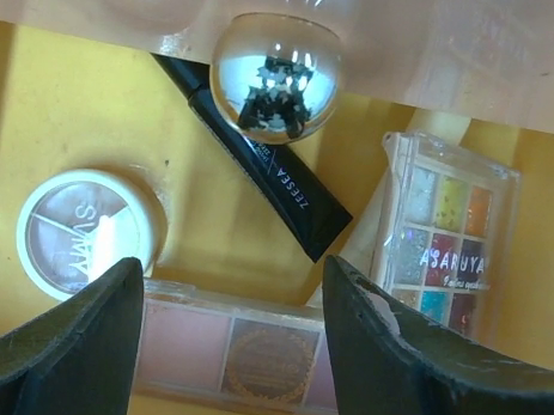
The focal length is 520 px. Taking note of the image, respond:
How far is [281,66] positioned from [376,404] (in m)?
0.060

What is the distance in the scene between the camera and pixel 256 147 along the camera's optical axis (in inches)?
7.07

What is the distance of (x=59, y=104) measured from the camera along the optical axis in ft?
0.622

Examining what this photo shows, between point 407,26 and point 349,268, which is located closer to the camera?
point 407,26

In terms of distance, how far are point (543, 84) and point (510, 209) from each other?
0.095 m

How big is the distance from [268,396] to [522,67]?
0.149 m

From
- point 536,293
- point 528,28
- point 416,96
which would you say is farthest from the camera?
point 536,293

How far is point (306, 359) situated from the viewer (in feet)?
0.644

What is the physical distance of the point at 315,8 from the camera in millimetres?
85

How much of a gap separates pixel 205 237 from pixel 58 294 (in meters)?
0.057

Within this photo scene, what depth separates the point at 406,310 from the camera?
103 millimetres

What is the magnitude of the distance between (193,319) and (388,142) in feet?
0.304

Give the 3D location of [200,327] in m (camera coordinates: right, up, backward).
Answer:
(-0.028, -0.044, -0.187)

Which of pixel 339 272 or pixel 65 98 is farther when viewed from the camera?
pixel 65 98

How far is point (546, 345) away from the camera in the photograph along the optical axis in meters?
0.164

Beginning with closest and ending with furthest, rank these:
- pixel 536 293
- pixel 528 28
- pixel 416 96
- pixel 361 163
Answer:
pixel 528 28 < pixel 416 96 < pixel 536 293 < pixel 361 163

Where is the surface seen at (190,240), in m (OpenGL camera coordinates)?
(-0.033, -0.013, -0.196)

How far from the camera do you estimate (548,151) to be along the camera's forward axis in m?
0.174

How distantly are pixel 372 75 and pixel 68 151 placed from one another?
130mm

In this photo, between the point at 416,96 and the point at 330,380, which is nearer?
the point at 416,96

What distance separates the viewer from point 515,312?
0.588ft

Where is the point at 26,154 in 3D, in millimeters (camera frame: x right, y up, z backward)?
(-96, 20, -190)

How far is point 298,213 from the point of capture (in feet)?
0.597
